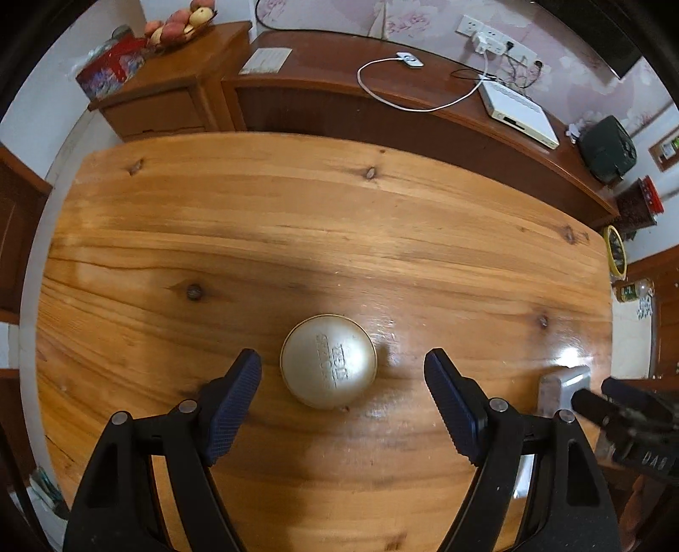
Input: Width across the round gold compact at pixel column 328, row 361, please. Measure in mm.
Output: 51 millimetres
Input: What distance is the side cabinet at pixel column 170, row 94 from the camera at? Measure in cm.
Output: 43.0 centimetres
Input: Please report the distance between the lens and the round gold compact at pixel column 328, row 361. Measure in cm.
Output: 12.8 centimetres
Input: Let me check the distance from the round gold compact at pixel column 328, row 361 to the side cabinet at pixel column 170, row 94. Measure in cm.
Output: 75.2 centimetres
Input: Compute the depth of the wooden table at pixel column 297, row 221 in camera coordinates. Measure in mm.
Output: 157 millimetres
